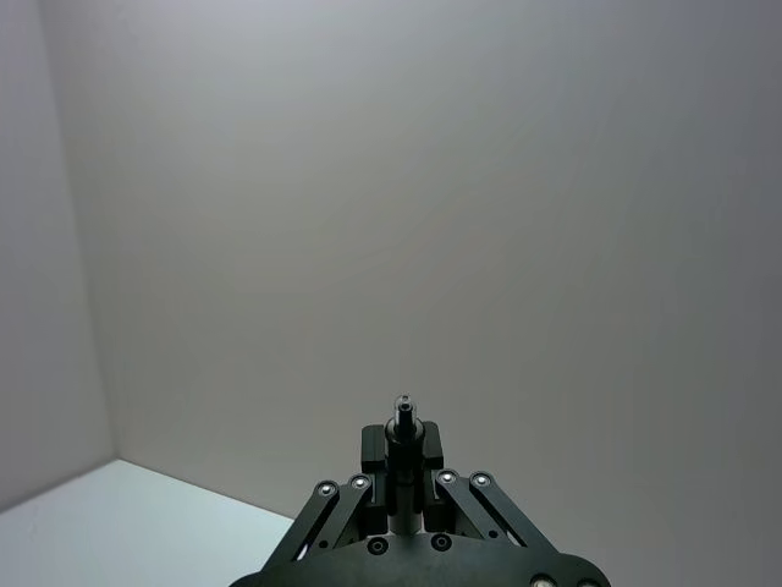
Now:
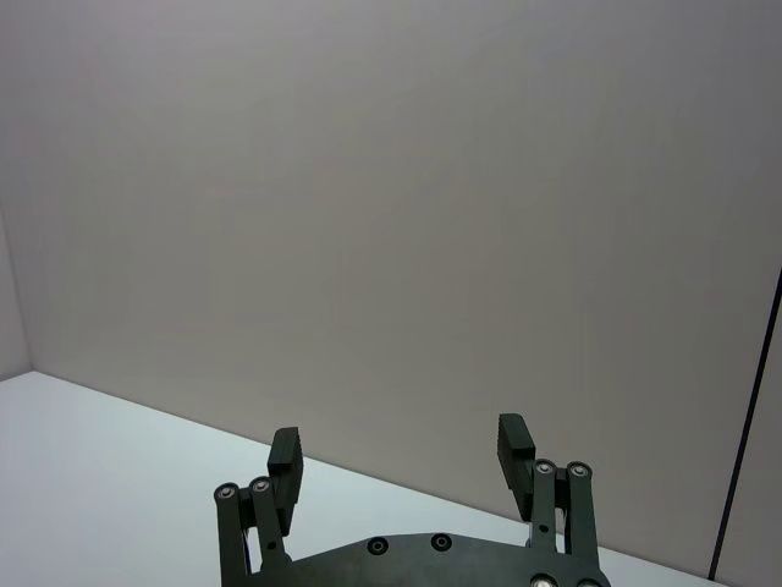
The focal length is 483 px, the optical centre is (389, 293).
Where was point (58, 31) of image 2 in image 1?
[133, 164]
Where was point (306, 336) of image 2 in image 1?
[359, 428]
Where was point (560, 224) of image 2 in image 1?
[595, 319]
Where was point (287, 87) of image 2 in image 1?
[329, 201]
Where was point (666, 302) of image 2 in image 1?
[713, 393]
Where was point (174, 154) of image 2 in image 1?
[231, 263]
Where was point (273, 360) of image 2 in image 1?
[329, 450]
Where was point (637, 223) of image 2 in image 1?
[672, 316]
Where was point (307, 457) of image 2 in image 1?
hidden
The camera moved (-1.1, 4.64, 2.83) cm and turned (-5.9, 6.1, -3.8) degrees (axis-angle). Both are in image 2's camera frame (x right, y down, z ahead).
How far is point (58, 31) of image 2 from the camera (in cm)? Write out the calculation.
Match in image 1: (133, 164)
Lens distortion: small
With the camera's turn undone = (133, 164) rotated by (5.9, -6.1, 3.8) degrees = (64, 78)
Shift in y = 78 - 31 = 47 px
Pixels from centre = 78 - 293 = -215 px
Depth = (focal length · move down - pixels from centre · move ahead) / shift = (483 · 4.64 - (-215) · 2.83) / 47 = (2241.12 - (-608.45)) / 47 = 2849.57 / 47 = 60.6 cm
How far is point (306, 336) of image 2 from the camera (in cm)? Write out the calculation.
Match in image 1: (359, 428)
Lens distortion: small
With the camera's turn undone = (359, 428) rotated by (5.9, -6.1, 3.8) degrees = (301, 373)
Shift in y = 373 - 336 = 37 px
Pixels from centre = 373 - 293 = 80 px
Depth = (focal length · move down - pixels from centre · move ahead) / shift = (483 · 4.64 - 80 · 2.83) / 37 = (2241.12 - 226.4) / 37 = 2014.72 / 37 = 54.5 cm
